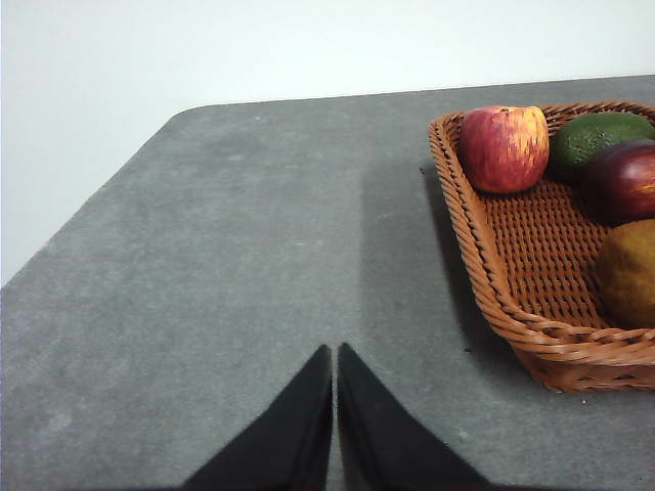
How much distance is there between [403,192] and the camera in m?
0.43

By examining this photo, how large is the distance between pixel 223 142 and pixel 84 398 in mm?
389

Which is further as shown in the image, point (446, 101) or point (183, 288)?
point (446, 101)

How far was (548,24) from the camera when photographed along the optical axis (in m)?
0.64

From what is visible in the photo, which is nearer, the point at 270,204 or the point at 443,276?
the point at 443,276

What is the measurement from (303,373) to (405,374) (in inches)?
6.61

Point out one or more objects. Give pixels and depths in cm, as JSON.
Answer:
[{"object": "brownish-orange fruit", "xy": [629, 272], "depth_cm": 24.6}, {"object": "green fruit", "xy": [599, 138], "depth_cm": 36.4}, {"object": "wicker basket", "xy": [532, 331], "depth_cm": 19.9}]

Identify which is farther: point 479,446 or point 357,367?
point 479,446

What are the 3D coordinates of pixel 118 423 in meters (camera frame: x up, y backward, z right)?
(-0.094, -0.248, -0.115)

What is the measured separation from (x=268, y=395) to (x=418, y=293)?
121 millimetres

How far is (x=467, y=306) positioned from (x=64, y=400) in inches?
9.64

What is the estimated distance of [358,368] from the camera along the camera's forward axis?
105mm

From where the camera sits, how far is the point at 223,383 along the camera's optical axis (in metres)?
0.27

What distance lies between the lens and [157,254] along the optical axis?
0.38 metres

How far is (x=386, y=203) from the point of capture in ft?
1.39

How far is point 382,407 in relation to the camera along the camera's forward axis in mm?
88

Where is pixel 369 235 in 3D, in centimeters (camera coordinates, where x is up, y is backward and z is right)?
(0.8, -37.9, 2.8)

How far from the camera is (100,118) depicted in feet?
2.38
